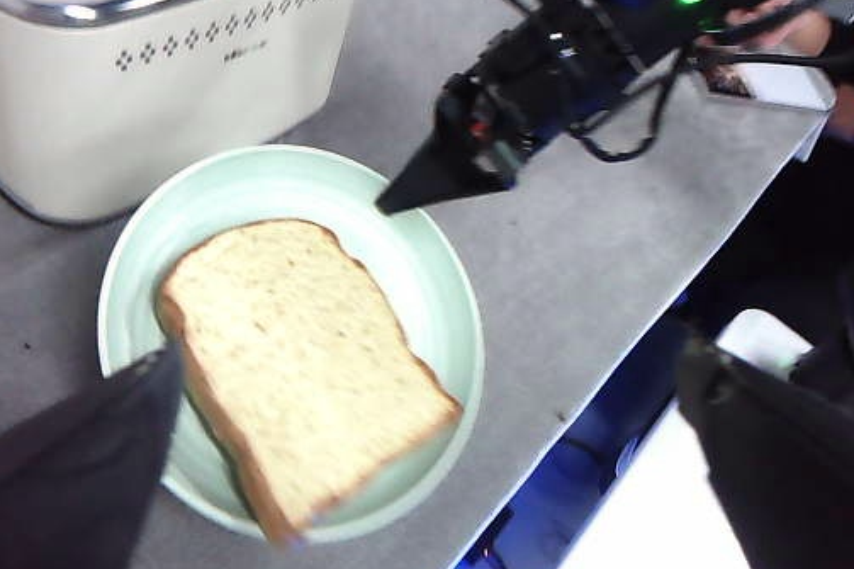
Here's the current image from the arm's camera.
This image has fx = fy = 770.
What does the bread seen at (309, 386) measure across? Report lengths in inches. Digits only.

4.8

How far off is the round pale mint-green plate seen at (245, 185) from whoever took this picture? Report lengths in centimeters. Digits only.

48.1

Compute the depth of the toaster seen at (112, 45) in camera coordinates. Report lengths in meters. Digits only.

0.379

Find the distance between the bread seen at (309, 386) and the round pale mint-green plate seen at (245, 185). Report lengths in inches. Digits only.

5.5

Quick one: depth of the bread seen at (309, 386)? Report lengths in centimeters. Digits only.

41.3

